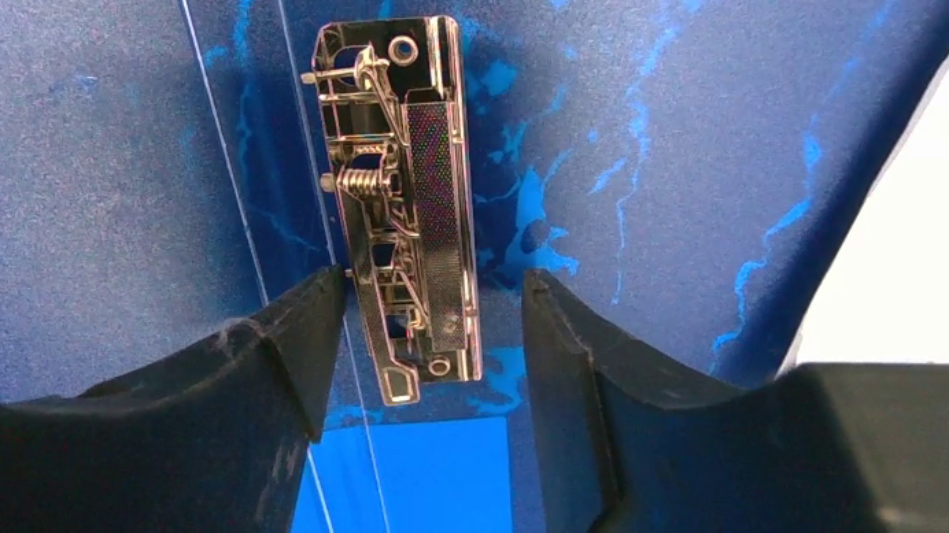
**What distance is the metal clip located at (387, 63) from the camera at?**
0.12 m

